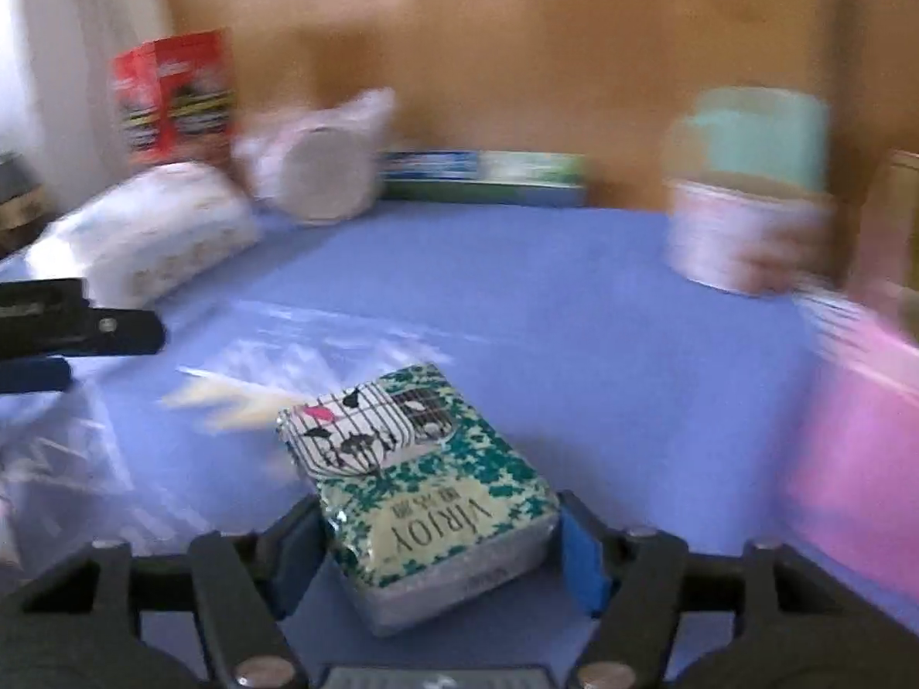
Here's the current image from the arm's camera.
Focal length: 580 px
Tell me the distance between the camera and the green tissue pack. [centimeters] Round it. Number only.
13
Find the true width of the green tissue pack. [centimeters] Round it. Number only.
5
